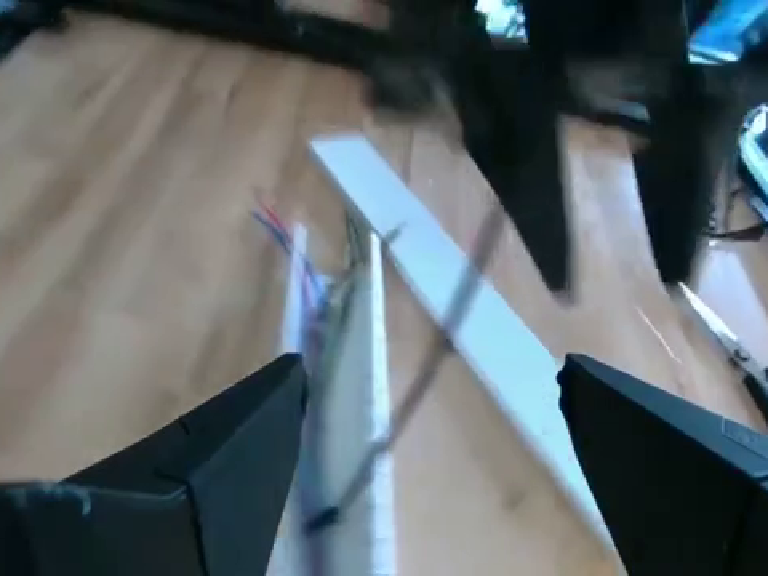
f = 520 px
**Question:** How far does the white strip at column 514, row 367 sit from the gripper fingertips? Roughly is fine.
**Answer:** 25 centimeters.

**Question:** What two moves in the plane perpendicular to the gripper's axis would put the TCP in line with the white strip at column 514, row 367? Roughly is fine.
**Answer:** Right 7 centimeters, down 11 centimeters.

